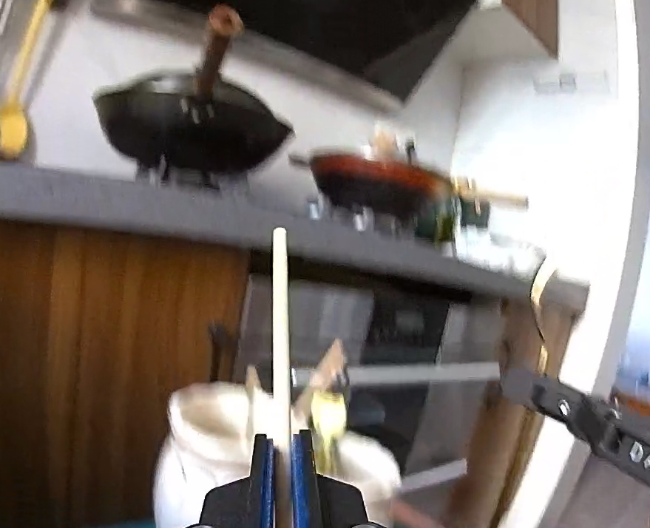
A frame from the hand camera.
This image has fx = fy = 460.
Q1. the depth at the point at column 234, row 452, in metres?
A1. 0.220 metres.

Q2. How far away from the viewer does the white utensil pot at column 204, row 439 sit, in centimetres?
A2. 22.2 centimetres.

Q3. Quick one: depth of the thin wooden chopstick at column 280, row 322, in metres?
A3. 0.152 metres.

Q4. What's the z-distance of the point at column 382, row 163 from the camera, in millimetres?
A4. 891 millimetres.

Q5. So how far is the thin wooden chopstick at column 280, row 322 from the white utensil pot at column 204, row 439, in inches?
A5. 4.4 inches.

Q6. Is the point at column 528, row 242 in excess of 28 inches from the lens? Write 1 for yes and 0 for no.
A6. 1

